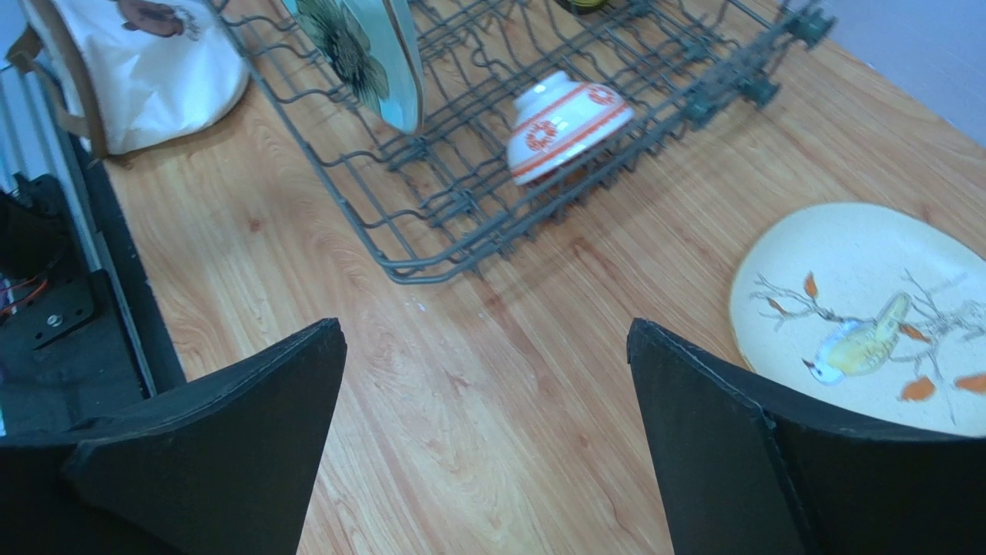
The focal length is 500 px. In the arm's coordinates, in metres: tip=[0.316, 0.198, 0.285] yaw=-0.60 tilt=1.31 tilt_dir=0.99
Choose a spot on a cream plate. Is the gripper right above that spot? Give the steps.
Cream plate: pixel (863, 329)
Where the gripper would land: (514, 437)
Gap right in the image ≈ 0.274 m
Gap up in the image ≈ 0.074 m
Image right, in the arm's axes = (cos(yaw), sin(yaw)) = (cos(-0.60), sin(-0.60)) = (0.825, -0.565)
Image up, in the arm's axes = (-sin(yaw), cos(yaw)) = (0.565, 0.825)
Move = gap right * image right + gap up * image up = 0.274 * (0.825, -0.565) + 0.074 * (0.565, 0.825) = (0.268, -0.094) m
Goal = tip + move = (0.316, 0.198) + (0.268, -0.094) = (0.584, 0.104) m
Length of the move = sqrt(0.268^2 + (-0.094)^2) = 0.284 m
Lined up (within 0.02 m)? 0.284 >= 0.02, so no
